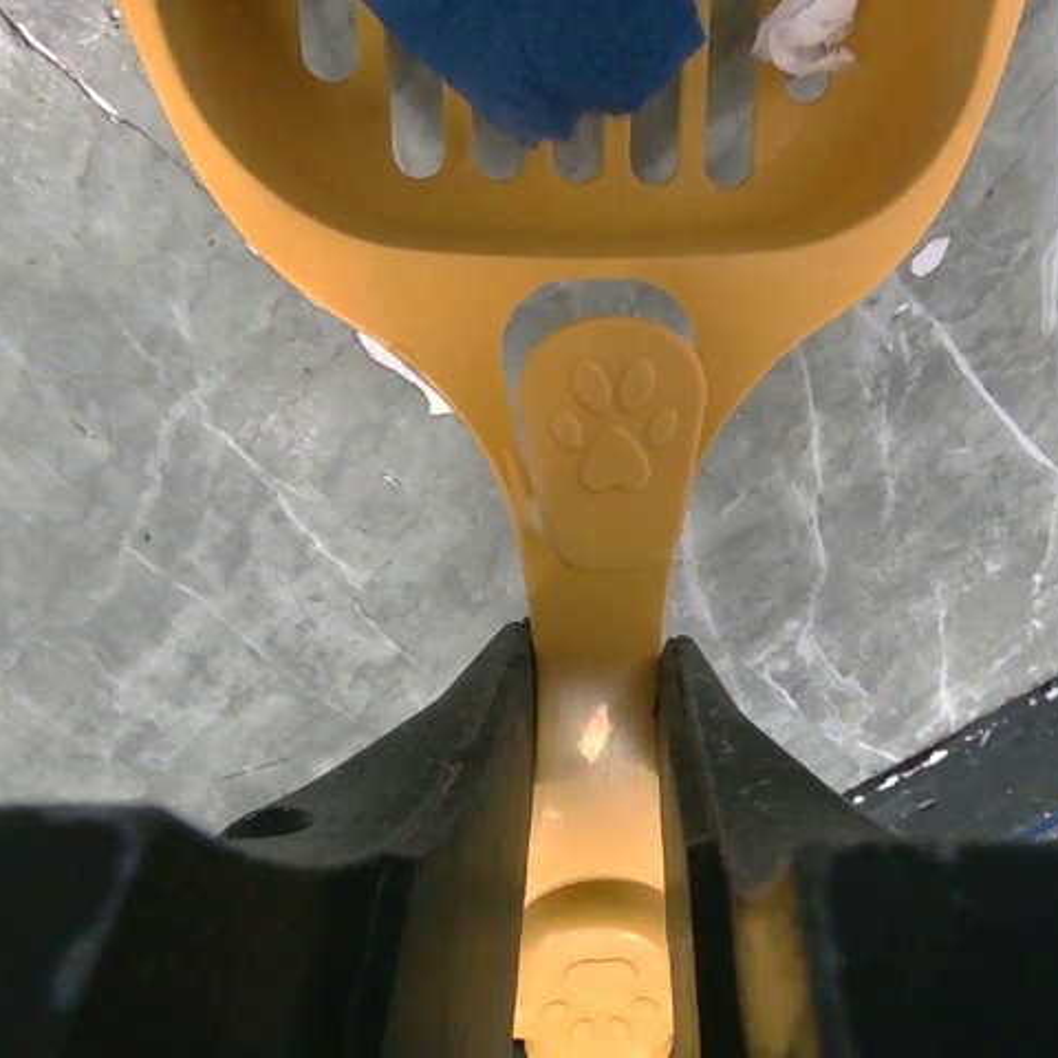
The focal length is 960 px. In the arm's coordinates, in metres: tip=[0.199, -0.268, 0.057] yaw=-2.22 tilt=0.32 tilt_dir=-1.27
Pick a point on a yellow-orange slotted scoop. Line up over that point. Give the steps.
Yellow-orange slotted scoop: pixel (607, 441)
Spot straight below the gripper: (606, 646)
Offset right in the image ≈ 0.000 m
Offset up in the image ≈ 0.043 m
Image right, in the arm's axes = (cos(yaw), sin(yaw)) = (cos(-2.22), sin(-2.22)) = (-0.605, -0.797)
Image up, in the arm's axes = (-sin(yaw), cos(yaw)) = (0.797, -0.605)
Move = offset right × image right + offset up × image up = 0.000 × (-0.605, -0.797) + 0.043 × (0.797, -0.605) = (0.034, -0.026) m
Goal = tip + move = (0.199, -0.268) + (0.034, -0.026) = (0.233, -0.294) m
Length of the move = √(0.034² + (-0.026)²) = 0.043 m
Already lined up (within 0.02 m)? 0.043 ≥ 0.02, so no
